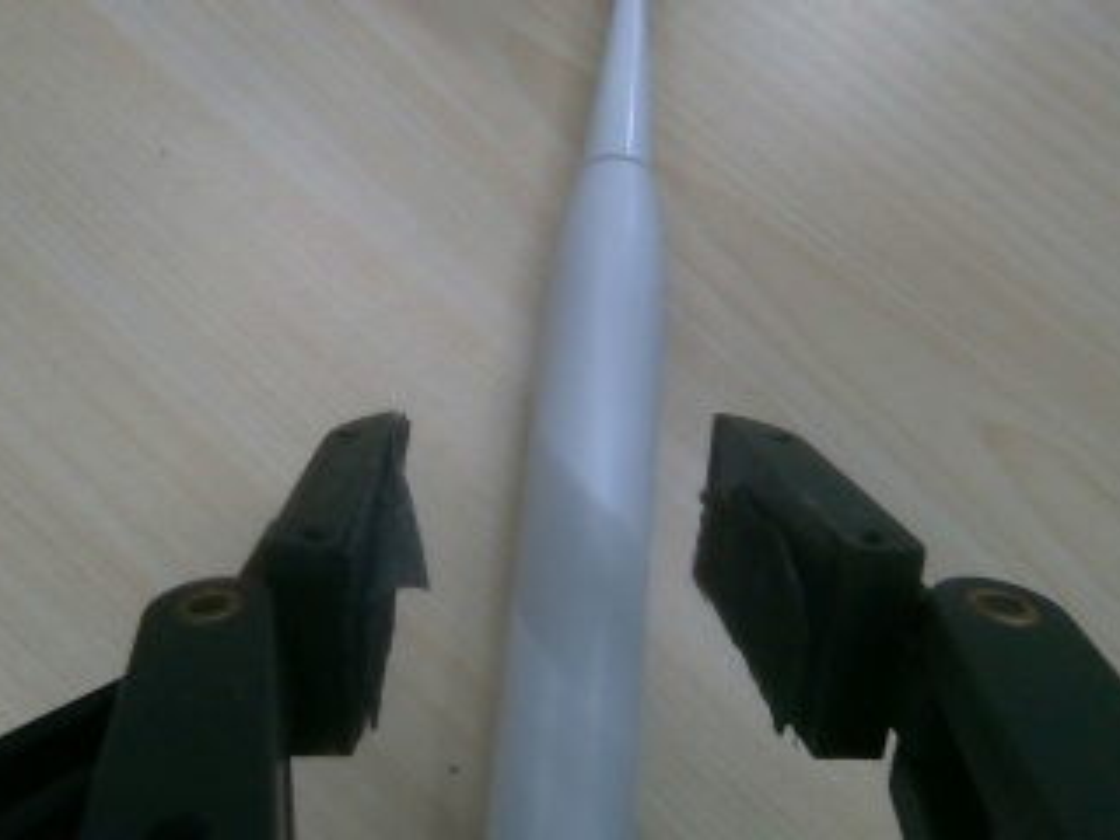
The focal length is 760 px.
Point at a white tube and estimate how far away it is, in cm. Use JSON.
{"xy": [572, 684], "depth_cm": 13.6}
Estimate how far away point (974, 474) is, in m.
0.18
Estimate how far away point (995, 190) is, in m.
0.20
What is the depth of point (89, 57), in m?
0.18
